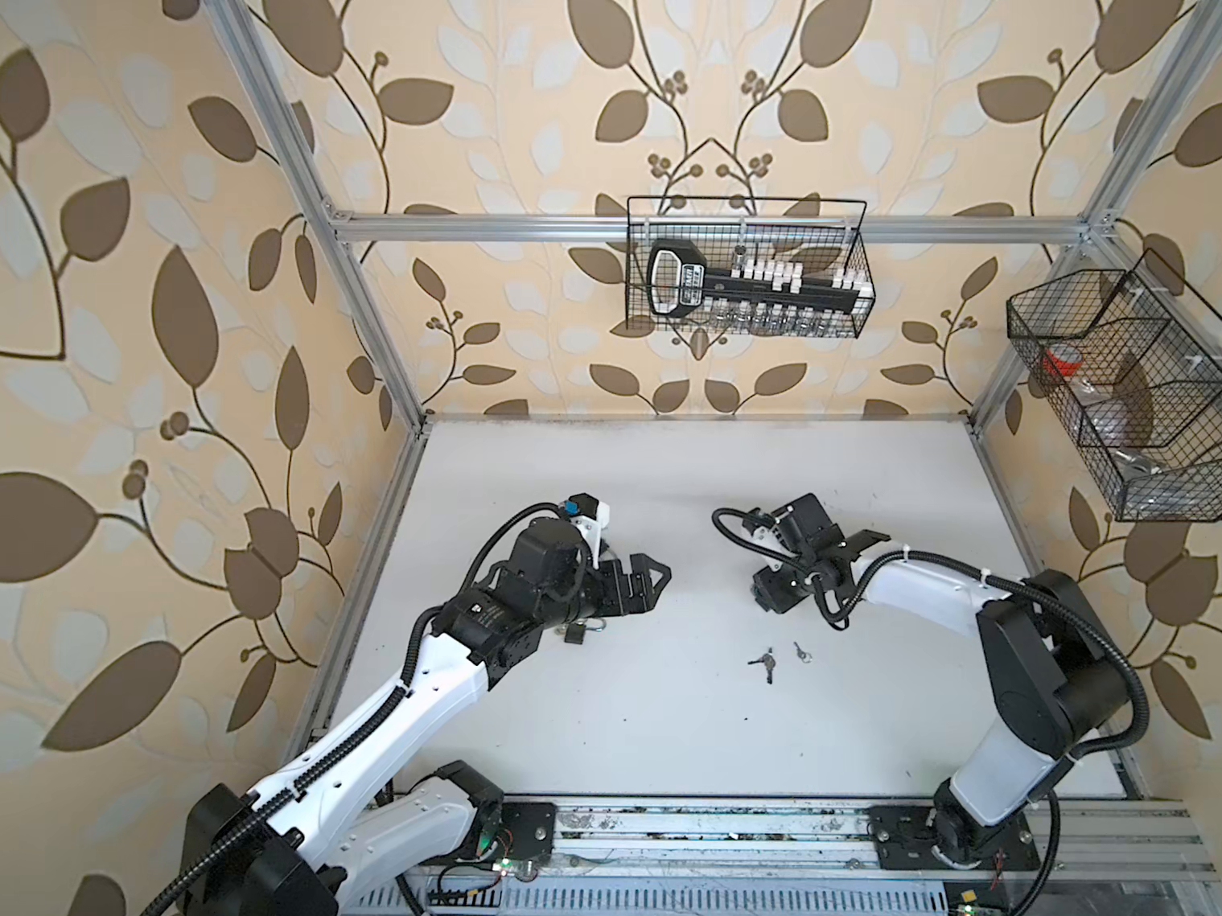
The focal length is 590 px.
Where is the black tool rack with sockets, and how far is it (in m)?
(755, 295), 0.867 m
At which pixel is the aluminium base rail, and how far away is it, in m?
(664, 838), 0.760 m
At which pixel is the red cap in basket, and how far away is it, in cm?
(1062, 359), 89.3 cm
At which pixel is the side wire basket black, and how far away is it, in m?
(1174, 419), 0.743 m
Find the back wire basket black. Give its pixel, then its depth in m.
(697, 267), 0.840 m
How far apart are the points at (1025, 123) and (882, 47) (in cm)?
23.7
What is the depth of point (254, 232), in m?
0.80
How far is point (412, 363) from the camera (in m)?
1.18
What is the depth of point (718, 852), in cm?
74.3
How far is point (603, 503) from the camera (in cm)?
72.9
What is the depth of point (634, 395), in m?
1.24
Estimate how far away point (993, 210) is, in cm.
92.5
